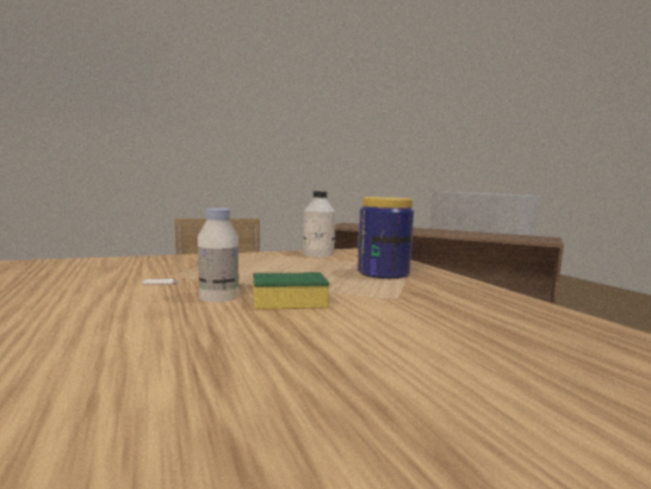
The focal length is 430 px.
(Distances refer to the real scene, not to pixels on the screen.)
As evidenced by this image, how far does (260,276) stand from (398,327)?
0.186m

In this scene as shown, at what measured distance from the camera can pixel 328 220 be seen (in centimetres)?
89.5

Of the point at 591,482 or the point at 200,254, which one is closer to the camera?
the point at 591,482

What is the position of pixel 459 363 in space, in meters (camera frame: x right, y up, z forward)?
(0.117, -0.104, 0.378)

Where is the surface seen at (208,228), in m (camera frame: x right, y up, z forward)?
(-0.147, 0.020, 0.537)

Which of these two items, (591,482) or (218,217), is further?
(218,217)

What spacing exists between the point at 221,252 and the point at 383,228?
0.892 ft

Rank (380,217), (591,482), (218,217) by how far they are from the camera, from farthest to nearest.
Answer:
1. (380,217)
2. (218,217)
3. (591,482)

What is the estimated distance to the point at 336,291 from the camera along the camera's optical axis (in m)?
0.614

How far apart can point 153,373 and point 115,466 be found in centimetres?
11.5

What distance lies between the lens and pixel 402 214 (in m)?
0.688

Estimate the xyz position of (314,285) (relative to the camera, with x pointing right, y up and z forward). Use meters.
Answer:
(-0.014, -0.050, 0.522)

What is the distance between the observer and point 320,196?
900 millimetres

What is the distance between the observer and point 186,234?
2.111 meters

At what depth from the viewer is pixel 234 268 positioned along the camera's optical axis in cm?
54.9

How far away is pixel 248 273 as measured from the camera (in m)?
0.714

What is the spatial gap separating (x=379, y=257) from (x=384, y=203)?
0.086 meters

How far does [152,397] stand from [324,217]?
627 mm

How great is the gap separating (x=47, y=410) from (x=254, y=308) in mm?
260

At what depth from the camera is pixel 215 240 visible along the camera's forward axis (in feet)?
1.739

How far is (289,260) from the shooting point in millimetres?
846

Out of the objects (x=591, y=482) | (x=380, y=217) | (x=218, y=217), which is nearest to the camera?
(x=591, y=482)
